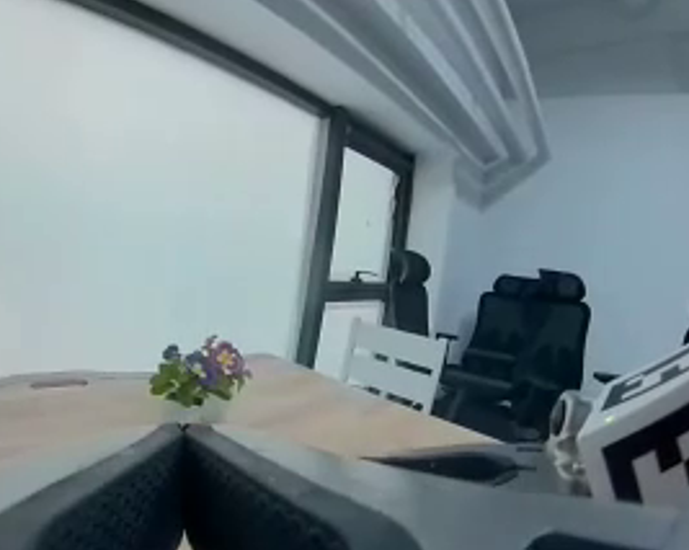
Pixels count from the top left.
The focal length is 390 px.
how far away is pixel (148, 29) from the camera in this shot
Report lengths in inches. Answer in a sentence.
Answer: The z-distance from the camera to pixel (148, 29) is 37.6 in.
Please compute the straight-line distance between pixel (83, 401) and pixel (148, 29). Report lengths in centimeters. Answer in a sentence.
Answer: distance from pixel (83, 401) to pixel (148, 29) is roughly 109.1 cm
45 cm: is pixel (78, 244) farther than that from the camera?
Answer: Yes
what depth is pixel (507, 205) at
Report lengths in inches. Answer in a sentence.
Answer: The camera sees pixel (507, 205) at a depth of 129.8 in.
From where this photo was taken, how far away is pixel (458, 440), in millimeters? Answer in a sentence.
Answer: Seen from the camera, pixel (458, 440) lies at a depth of 858 mm.
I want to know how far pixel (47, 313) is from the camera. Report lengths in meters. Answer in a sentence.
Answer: Pixel (47, 313) lies at roughly 0.868 m from the camera.
